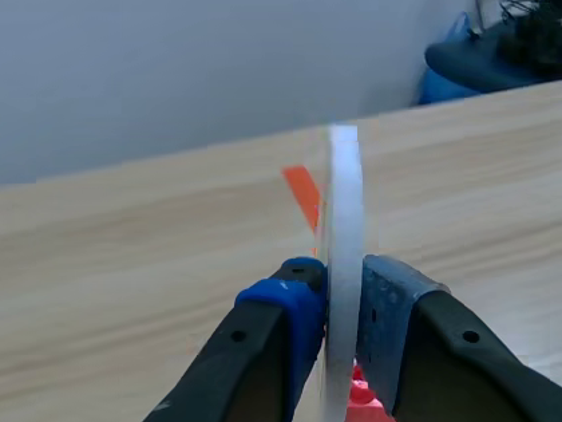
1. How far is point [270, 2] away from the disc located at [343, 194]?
107.6 centimeters
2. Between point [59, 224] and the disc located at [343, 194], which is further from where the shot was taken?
point [59, 224]
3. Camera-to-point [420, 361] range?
11.4 centimeters
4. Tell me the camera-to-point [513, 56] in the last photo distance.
140.9 centimeters
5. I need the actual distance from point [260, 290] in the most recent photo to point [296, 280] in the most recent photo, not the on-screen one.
1.1 centimeters
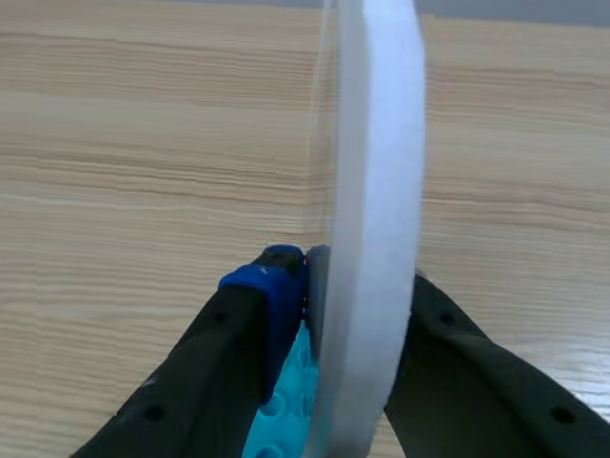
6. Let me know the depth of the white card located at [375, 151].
7.4 centimeters
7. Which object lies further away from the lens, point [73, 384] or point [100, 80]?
point [100, 80]
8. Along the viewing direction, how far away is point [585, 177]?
29.7 centimeters
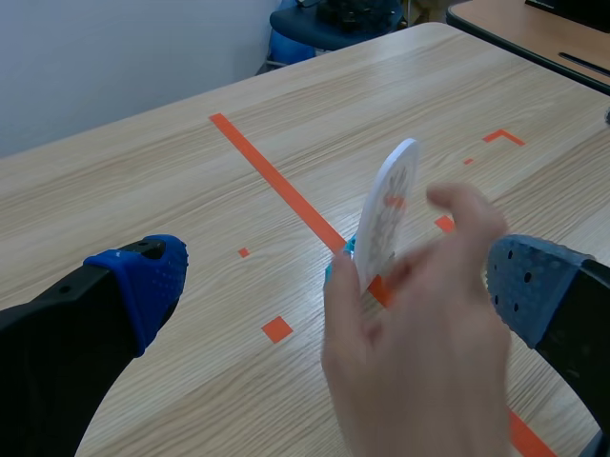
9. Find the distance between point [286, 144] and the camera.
48.9 centimeters
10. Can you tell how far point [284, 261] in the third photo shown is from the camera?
37.1 centimeters
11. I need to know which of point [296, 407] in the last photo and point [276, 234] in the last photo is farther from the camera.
point [276, 234] in the last photo
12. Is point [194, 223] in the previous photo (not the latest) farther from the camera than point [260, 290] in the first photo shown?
yes
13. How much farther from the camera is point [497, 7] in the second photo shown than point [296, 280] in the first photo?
31.6 centimeters
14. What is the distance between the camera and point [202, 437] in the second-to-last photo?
8.2 centimeters
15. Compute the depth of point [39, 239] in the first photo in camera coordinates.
38.5 centimeters
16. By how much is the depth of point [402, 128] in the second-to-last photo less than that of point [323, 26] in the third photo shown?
138.2 centimeters
